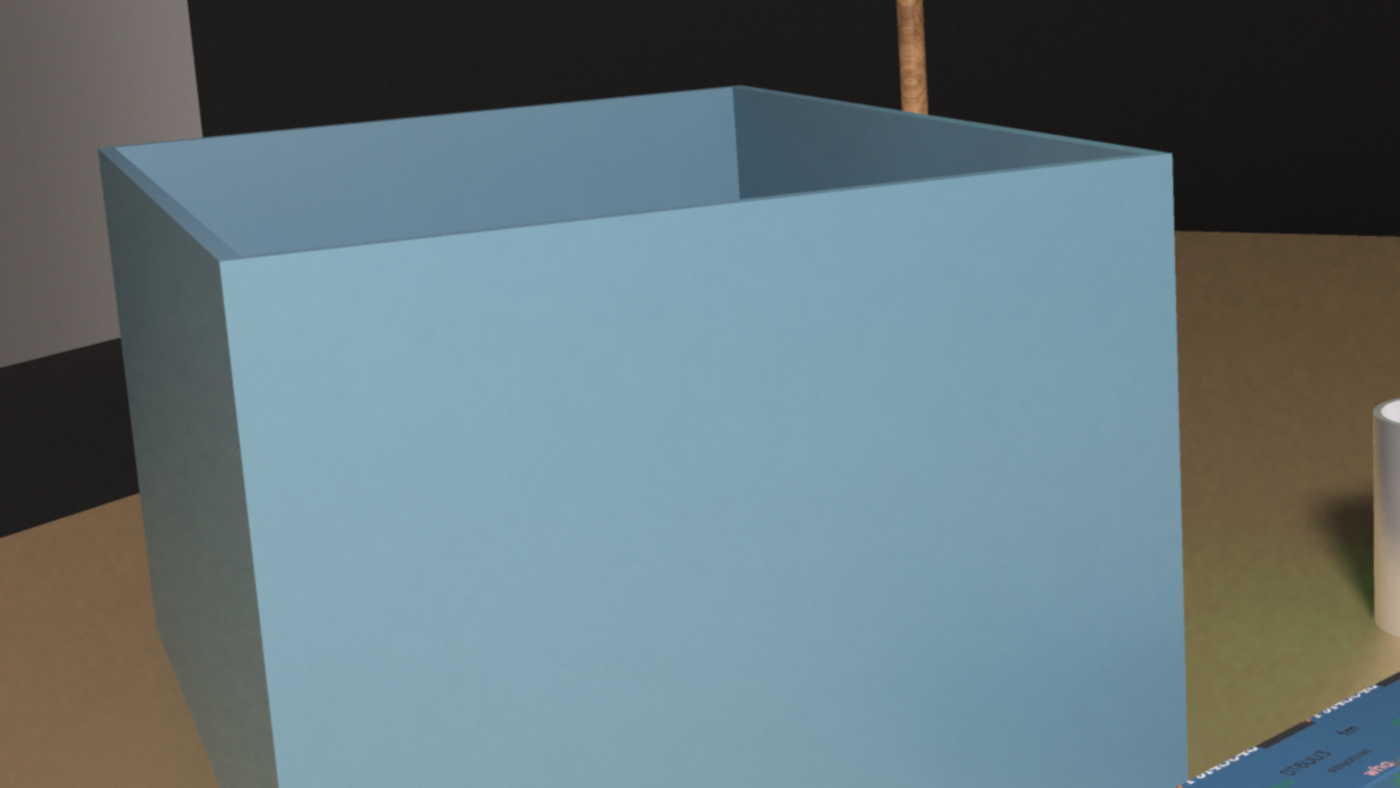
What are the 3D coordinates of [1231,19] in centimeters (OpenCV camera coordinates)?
(86.7, -61.1, 379.7)

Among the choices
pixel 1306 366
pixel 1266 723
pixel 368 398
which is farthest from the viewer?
pixel 1306 366

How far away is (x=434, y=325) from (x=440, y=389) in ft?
0.062

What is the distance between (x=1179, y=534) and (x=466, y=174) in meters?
0.428

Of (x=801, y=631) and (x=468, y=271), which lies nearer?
(x=468, y=271)

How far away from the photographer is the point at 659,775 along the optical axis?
0.717m

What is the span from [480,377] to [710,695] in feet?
0.413

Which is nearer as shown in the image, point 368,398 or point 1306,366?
point 368,398

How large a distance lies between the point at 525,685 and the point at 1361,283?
114.6cm

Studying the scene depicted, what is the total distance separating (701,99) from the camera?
1.097 metres

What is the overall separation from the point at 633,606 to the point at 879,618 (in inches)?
3.22

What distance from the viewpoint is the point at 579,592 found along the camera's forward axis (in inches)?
27.48

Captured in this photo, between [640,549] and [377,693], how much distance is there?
8.9cm

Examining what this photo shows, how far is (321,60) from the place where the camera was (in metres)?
5.521

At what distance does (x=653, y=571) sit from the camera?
705mm

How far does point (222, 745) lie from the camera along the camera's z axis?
83.0 cm

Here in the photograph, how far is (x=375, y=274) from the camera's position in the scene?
66.1 centimetres

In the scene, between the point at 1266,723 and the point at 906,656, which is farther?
the point at 1266,723

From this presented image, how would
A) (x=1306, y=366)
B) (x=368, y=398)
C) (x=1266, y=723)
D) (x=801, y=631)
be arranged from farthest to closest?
(x=1306, y=366), (x=1266, y=723), (x=801, y=631), (x=368, y=398)

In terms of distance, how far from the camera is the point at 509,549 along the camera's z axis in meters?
0.688

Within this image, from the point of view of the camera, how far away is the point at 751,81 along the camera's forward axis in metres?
4.567

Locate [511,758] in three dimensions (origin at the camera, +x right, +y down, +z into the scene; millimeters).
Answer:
(-57, 110, 700)

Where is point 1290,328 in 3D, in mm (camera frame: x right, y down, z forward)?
(395, -44, 1555)
